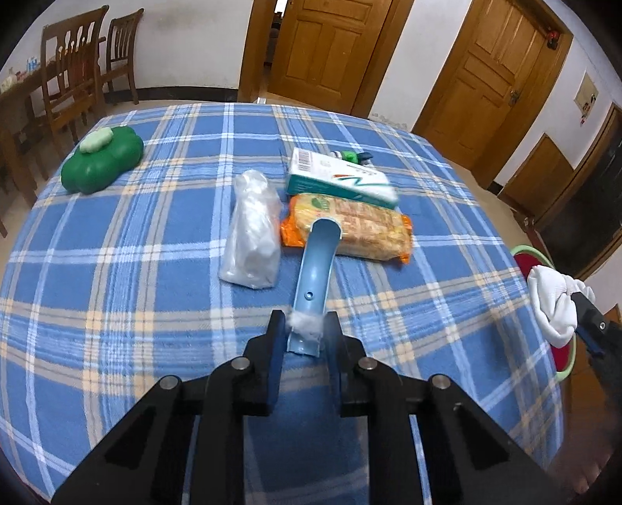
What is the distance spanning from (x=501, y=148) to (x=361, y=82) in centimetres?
138.9

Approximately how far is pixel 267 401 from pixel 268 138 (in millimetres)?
248

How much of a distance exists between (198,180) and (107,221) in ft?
0.275

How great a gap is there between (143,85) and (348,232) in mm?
2315

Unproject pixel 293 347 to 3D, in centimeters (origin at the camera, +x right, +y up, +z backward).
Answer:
(-0.9, -5.0, -11.9)

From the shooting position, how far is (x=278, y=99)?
170.7 centimetres

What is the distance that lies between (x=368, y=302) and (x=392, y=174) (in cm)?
16.8

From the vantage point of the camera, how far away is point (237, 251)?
0.130 m

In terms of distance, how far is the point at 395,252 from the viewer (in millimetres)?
158

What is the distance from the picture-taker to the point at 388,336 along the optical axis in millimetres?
138

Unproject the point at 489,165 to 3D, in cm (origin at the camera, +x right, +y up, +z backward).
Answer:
(166.6, 81.6, -168.0)

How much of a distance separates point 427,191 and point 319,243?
0.604ft

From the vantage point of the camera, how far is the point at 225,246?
13.8 centimetres

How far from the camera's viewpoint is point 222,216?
0.162 metres

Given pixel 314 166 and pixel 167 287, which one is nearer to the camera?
pixel 167 287

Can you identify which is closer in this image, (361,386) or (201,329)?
(361,386)

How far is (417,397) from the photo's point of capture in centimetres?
6.2

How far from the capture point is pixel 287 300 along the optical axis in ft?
0.452

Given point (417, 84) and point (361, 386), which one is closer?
point (361, 386)

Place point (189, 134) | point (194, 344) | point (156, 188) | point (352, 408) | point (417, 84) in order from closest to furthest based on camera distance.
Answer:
point (352, 408)
point (194, 344)
point (156, 188)
point (189, 134)
point (417, 84)

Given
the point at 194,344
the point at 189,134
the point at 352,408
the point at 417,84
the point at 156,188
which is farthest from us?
the point at 417,84

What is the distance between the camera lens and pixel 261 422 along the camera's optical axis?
94mm

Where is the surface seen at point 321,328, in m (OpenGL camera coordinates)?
(0.005, -0.040, -0.123)
